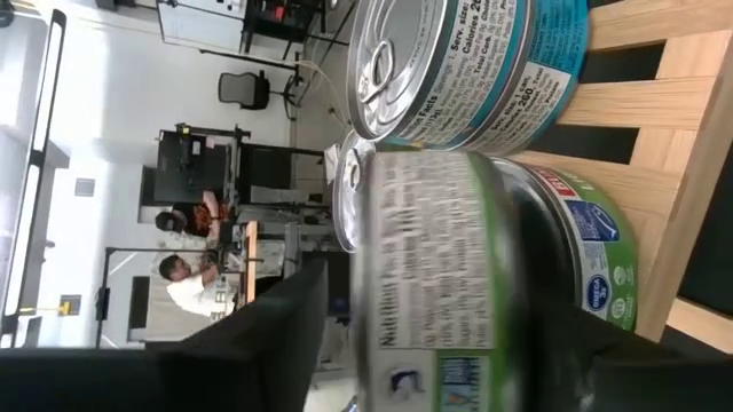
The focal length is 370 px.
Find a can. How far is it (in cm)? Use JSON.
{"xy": [439, 298], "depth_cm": 7.5}
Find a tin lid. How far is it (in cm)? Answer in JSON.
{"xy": [355, 156], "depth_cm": 25.8}
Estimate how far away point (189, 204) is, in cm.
274.5
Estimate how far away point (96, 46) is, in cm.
339.5
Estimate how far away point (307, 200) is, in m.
3.292
